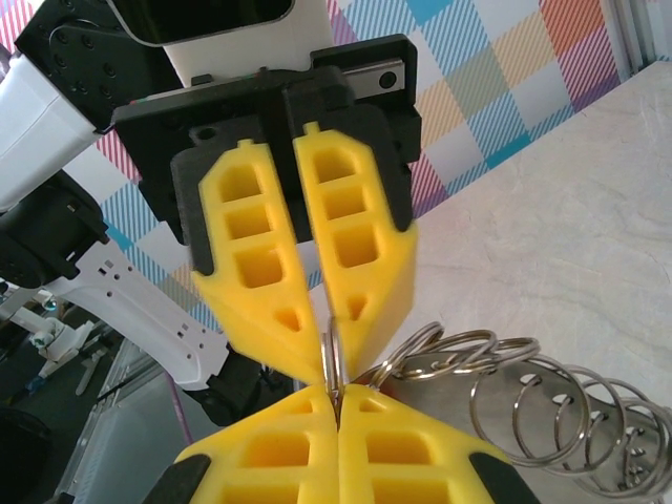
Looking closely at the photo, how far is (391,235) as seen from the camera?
0.336 feet

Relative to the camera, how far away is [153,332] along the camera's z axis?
0.444 m

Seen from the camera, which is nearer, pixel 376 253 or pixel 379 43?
pixel 376 253

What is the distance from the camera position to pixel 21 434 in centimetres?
264.1

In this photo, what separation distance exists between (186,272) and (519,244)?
0.584 metres

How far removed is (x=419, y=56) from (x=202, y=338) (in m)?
0.535

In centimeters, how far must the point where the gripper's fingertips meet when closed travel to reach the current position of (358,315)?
2.2

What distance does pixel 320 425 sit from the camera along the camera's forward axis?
73mm

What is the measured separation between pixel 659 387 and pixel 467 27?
56.0 cm

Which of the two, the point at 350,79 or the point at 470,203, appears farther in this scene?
the point at 470,203

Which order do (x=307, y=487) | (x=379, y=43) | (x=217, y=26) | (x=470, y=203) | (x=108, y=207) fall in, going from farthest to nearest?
(x=108, y=207)
(x=470, y=203)
(x=379, y=43)
(x=217, y=26)
(x=307, y=487)

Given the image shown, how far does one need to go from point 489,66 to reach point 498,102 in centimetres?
6.3

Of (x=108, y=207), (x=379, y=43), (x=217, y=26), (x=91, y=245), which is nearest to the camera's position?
(x=217, y=26)

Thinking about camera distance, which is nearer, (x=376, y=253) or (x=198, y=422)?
(x=376, y=253)

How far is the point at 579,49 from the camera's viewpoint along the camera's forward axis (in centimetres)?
68.4

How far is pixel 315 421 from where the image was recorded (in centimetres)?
7.4

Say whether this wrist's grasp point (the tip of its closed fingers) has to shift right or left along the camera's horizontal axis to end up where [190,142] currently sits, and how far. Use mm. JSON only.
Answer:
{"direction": "left", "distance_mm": 45}

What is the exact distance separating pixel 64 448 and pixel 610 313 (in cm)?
330.0

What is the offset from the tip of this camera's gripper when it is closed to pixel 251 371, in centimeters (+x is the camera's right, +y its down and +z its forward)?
(-10.0, 11.1, 41.9)

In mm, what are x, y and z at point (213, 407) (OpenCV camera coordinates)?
(-139, 184, 488)

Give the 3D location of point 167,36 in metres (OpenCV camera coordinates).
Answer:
(-0.041, -0.055, 0.103)

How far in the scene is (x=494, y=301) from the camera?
1.648ft

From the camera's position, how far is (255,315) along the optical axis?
9.5cm

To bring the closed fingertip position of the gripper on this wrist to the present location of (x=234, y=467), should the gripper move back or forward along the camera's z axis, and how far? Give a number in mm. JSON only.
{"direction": "back", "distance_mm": 31}

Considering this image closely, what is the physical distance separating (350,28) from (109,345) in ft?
3.597

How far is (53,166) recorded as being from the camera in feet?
0.930

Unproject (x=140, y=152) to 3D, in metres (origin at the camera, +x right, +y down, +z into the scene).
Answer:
(-0.059, -0.031, 0.126)
